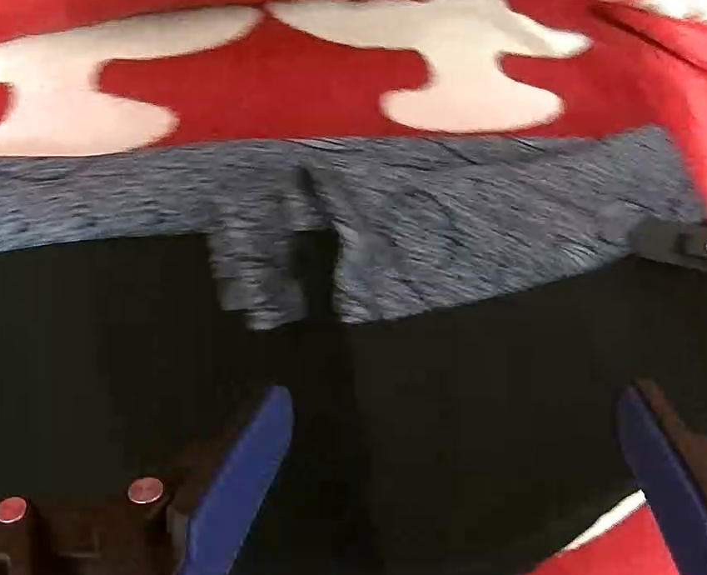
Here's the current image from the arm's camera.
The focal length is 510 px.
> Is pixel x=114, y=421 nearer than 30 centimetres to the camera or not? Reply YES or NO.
YES
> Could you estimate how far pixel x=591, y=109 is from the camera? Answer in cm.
25.4 centimetres
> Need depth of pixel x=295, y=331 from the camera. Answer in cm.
16.9 centimetres
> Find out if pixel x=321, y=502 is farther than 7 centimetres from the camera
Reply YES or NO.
YES
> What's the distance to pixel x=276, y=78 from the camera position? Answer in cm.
20.1 centimetres
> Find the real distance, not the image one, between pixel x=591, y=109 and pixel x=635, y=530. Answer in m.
0.238 metres
